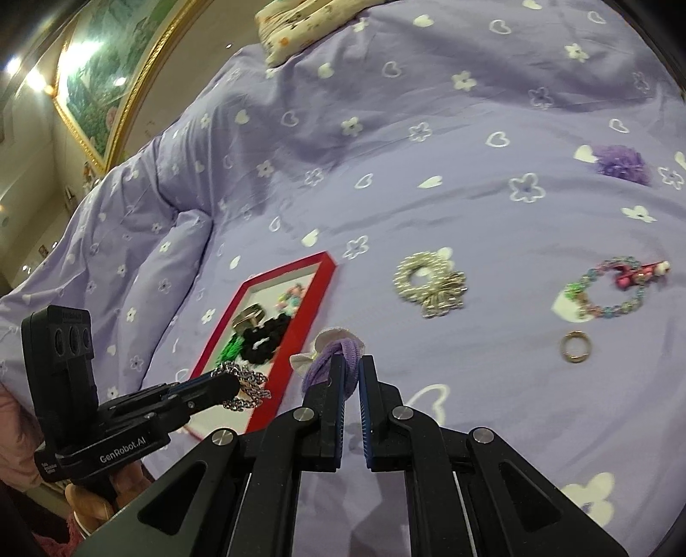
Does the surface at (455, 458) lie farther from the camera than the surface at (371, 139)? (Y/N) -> N
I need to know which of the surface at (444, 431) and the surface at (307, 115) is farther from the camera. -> the surface at (307, 115)
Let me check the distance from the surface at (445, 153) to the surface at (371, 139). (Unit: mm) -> 166 mm
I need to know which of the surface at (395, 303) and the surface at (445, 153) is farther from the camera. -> the surface at (445, 153)
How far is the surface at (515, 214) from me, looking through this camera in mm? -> 230 mm
